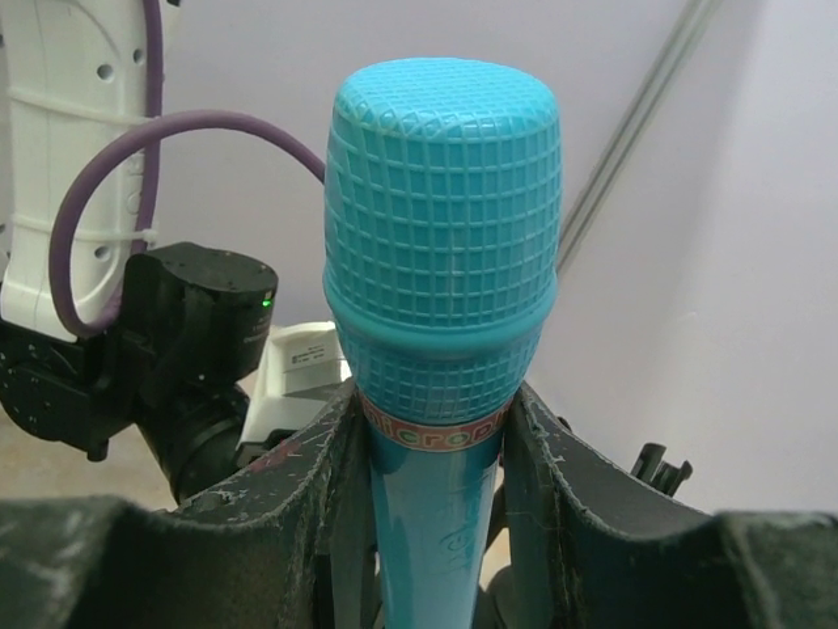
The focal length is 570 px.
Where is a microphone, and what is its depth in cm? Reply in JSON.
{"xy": [444, 156], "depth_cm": 8.1}
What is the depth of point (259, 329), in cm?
28.7
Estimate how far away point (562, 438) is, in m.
0.100
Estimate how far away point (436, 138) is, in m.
0.080
